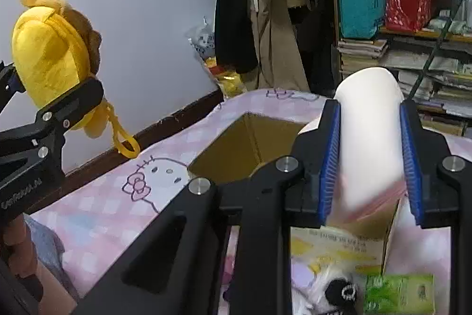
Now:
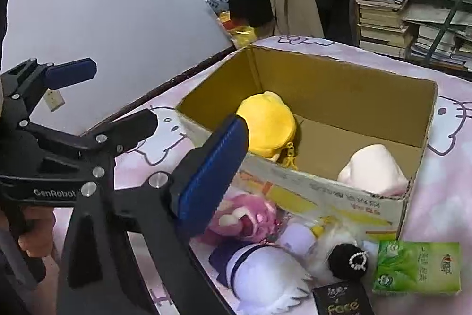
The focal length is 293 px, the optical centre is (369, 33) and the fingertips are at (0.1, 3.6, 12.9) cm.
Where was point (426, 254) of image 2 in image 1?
[405, 285]
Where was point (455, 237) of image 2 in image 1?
[429, 270]
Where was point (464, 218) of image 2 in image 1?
[437, 255]
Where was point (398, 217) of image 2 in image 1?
[381, 253]
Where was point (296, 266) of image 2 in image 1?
[300, 298]
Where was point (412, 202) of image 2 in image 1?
[392, 242]
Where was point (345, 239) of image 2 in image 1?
[338, 275]
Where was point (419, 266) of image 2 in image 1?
[399, 294]
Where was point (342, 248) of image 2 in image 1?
[335, 283]
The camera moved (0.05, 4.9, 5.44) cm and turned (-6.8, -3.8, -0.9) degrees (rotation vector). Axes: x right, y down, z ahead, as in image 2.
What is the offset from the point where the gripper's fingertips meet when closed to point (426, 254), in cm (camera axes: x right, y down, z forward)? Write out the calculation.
Match in image 1: (405, 285)
Lens distortion: too large to triangulate
Estimated depth ≈ 19.8 cm
Right of the camera ≈ 5.0 cm
Down from the camera ≈ 19.3 cm
From the fingertips = (right, down, depth) − fingertips = (5.0, 19.3, 19.8) − (0.1, 3.6, 12.9) = (4.9, 15.7, 6.9) cm
Would closing now pinch that exact spot? no
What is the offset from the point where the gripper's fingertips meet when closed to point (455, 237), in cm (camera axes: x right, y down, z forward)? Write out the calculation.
Match in image 1: (429, 270)
Lens distortion: too large to triangulate
Estimated depth ≈ 23.6 cm
Right of the camera ≈ 8.8 cm
Down from the camera ≈ 20.8 cm
From the fingertips = (right, down, depth) − fingertips = (8.8, 20.8, 23.6) − (0.1, 3.6, 12.9) = (8.7, 17.2, 10.7) cm
Would closing now pinch that exact spot? no
